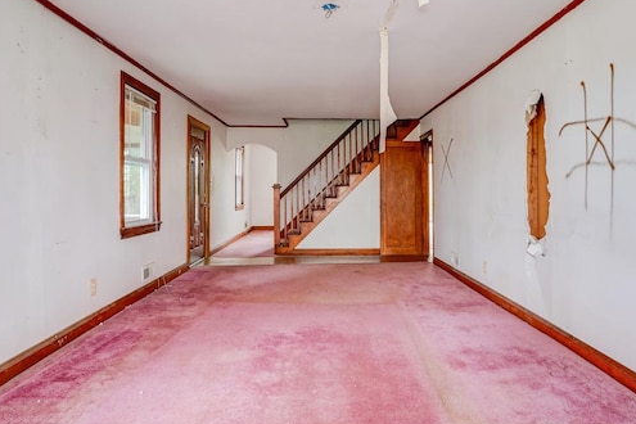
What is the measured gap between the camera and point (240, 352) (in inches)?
111

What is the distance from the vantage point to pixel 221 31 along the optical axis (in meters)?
3.06

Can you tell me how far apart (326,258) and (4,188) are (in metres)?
5.09

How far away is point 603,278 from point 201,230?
207 inches

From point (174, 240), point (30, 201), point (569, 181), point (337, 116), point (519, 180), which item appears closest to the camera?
point (30, 201)

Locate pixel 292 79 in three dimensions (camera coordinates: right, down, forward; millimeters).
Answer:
(-305, -1549, 4501)

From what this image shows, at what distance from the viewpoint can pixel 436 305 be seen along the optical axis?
13.4 feet

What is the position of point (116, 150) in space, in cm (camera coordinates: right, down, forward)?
(-189, -57, 357)

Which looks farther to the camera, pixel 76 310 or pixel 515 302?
pixel 515 302

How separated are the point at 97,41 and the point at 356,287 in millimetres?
3666

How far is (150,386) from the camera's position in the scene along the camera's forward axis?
2331 mm

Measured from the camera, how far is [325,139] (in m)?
7.75

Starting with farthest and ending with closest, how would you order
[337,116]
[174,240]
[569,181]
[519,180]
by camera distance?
[337,116] > [174,240] > [519,180] > [569,181]

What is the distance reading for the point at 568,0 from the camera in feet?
8.83

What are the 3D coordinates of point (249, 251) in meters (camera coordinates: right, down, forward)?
(-1.32, 0.74, 7.61)

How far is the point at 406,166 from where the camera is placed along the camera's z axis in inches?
274

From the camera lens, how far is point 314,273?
5.56m

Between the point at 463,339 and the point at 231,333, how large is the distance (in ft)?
5.90

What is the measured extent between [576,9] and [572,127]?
81 centimetres

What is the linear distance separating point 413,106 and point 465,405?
4.65m

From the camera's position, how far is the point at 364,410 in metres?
2.14

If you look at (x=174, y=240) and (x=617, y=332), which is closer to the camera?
(x=617, y=332)

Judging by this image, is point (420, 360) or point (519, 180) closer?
point (420, 360)
